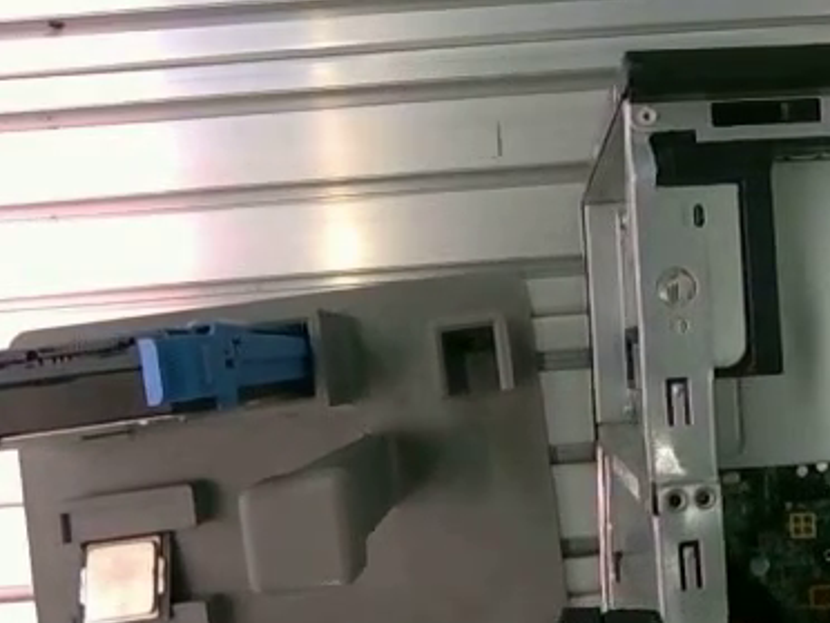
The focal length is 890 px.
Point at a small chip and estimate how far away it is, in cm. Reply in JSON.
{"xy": [123, 572], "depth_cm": 35.5}
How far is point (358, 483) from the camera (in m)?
0.250
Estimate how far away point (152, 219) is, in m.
0.378
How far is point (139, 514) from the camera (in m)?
0.357
